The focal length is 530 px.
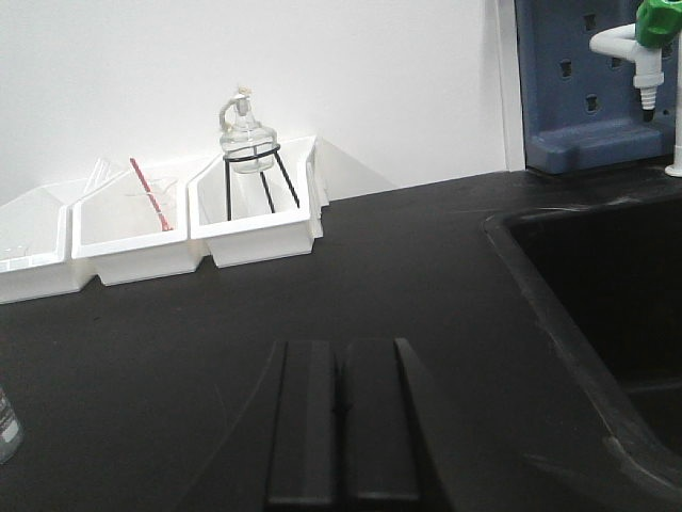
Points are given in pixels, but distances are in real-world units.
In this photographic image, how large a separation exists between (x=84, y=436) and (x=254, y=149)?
38.7cm

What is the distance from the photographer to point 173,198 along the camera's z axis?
828mm

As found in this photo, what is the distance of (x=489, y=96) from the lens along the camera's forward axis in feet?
2.588

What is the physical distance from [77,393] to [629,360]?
0.641 meters

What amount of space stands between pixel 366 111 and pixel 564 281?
1.230ft

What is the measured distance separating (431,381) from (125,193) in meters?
0.768

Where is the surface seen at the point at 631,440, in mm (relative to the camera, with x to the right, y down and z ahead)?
(172, 118, 311)

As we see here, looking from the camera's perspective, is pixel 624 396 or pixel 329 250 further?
pixel 329 250

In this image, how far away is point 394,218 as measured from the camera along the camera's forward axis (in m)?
0.728

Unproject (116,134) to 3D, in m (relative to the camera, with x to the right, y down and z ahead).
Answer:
(-0.349, -0.164, 0.834)

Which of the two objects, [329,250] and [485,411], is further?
[329,250]

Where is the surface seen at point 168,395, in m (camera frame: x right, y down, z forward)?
(-0.143, 0.132, 0.448)

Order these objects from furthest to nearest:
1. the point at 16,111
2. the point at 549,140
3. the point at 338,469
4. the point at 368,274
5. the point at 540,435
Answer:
the point at 16,111, the point at 549,140, the point at 368,274, the point at 540,435, the point at 338,469

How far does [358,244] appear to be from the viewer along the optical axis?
666mm

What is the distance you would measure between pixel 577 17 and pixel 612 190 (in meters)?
0.246

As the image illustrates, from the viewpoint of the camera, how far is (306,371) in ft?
0.327

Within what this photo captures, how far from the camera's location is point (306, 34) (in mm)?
767

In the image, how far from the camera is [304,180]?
2.106 ft

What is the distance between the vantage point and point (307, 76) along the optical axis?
2.588 ft

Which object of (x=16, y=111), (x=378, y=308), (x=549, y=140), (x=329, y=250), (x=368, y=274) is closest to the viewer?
(x=378, y=308)

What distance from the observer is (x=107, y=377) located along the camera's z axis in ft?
1.620

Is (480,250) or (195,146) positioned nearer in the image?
(480,250)

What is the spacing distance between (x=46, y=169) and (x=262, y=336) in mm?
574
